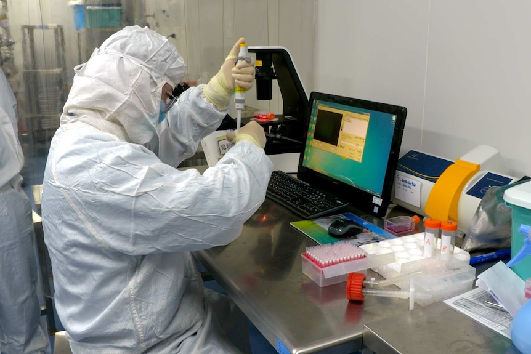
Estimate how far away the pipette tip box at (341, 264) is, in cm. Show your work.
Endpoints: (302, 268), (394, 254)
Real size: about 22.6 cm
Size in the image = sqrt((394 - 302)^2 + (268 - 254)^2) = 93 px
Focal length: about 470 px
Depth = focal length * real size / size in the image = 470 * 22.6 / 93 = 114.2 cm
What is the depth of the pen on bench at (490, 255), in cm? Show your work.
Endpoints: (469, 261), (510, 252)
Real size: about 10.7 cm
Size in the image = sqrt((510 - 469)^2 + (261 - 252)^2) = 42 px
Depth = focal length * real size / size in the image = 470 * 10.7 / 42 = 119.7 cm
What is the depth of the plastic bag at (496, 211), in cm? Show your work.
Endpoints: (530, 178), (462, 248)
Real size: about 25.4 cm
Size in the image = sqrt((530 - 462)^2 + (248 - 178)^2) = 98 px
Depth = focal length * real size / size in the image = 470 * 25.4 / 98 = 121.8 cm
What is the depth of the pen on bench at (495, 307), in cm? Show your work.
Endpoints: (484, 303), (506, 310)
Real size: about 4.8 cm
Size in the image = sqrt((506 - 484)^2 + (310 - 303)^2) = 23 px
Depth = focal length * real size / size in the image = 470 * 4.8 / 23 = 98.1 cm
